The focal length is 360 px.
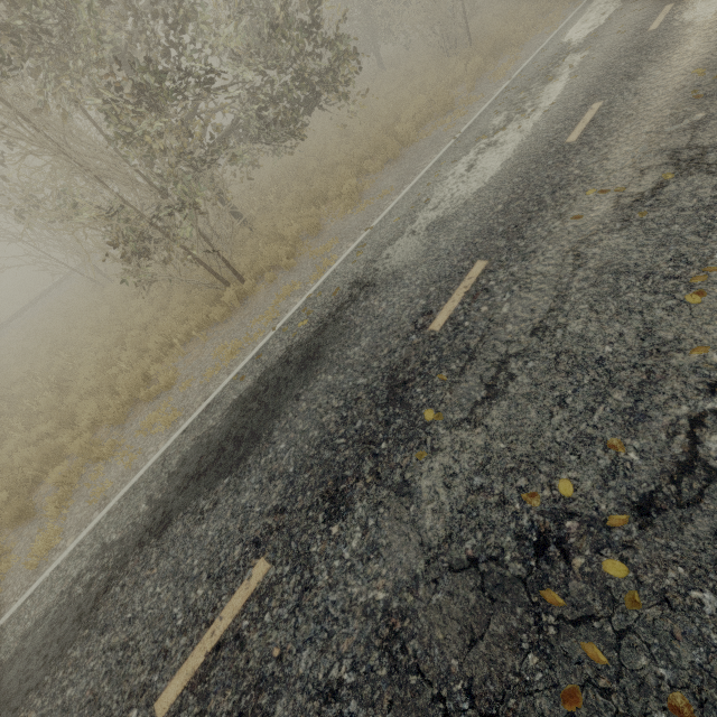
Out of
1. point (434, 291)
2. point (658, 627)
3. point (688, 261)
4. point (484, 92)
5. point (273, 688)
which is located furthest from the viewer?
point (484, 92)

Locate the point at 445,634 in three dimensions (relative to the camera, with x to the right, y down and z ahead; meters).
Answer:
(0.66, 2.11, 2.74)

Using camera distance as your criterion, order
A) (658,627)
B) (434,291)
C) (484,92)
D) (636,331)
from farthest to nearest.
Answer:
(484,92) > (434,291) > (636,331) > (658,627)

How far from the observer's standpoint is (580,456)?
3.15 metres

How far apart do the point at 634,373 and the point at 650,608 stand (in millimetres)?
1962

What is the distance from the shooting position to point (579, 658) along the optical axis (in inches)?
93.2

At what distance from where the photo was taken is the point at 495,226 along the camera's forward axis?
236 inches

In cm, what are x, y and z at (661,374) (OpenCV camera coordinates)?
(279, 15, 330)

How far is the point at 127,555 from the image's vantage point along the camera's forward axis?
4910 mm

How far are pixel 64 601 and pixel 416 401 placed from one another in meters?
5.51

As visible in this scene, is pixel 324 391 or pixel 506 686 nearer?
pixel 506 686

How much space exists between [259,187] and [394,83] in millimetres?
9962

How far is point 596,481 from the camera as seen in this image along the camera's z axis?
2977 millimetres

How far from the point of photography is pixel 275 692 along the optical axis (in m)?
2.98

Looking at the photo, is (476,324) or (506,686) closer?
(506,686)

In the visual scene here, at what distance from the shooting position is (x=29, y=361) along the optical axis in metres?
15.6

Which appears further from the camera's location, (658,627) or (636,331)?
(636,331)

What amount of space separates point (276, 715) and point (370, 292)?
18.0ft

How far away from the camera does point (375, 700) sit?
8.75ft

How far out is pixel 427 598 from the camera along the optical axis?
9.66ft

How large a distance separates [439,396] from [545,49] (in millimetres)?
13536

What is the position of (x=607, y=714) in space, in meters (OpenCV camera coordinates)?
(1.51, 2.15, 2.17)

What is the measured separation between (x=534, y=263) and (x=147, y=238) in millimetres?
9600
